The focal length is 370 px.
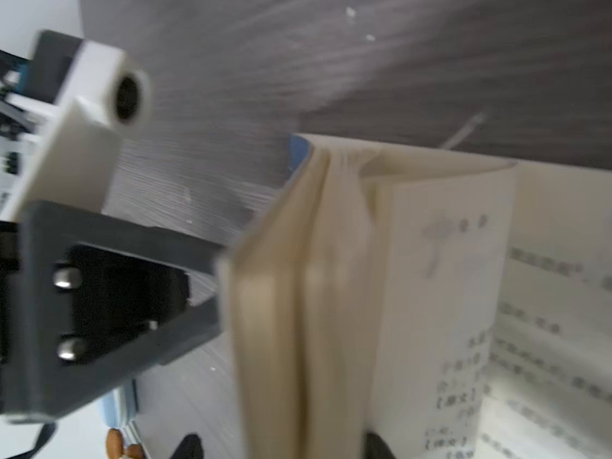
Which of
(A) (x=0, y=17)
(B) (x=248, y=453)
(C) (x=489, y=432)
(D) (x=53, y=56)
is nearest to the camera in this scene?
(B) (x=248, y=453)

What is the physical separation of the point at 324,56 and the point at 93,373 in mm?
129

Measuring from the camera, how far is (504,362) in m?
0.11

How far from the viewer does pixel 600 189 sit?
86 mm

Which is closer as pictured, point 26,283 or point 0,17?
point 26,283

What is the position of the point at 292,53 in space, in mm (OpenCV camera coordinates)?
(-6, -67, 151)

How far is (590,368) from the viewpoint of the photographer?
92mm

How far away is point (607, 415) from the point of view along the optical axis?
3.57 inches

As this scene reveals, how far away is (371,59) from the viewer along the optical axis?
0.12m

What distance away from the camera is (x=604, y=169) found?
8.4 cm

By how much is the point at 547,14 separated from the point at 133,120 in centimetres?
15.6

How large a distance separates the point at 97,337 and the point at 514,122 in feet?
0.46

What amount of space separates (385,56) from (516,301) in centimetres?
7.9

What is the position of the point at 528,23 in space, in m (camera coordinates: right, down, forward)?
(0.052, -0.045, 0.091)

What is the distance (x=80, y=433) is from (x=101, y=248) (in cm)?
58.4

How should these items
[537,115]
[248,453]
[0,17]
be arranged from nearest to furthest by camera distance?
[248,453]
[537,115]
[0,17]

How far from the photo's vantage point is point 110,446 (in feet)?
1.59

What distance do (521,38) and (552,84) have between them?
0.01 metres

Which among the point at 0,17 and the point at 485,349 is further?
the point at 0,17

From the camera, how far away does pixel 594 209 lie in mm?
87

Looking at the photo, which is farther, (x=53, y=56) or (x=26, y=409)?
(x=53, y=56)

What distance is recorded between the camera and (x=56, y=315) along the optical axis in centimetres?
10.9

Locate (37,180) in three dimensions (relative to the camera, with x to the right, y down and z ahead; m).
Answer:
(-0.106, -0.018, 0.139)
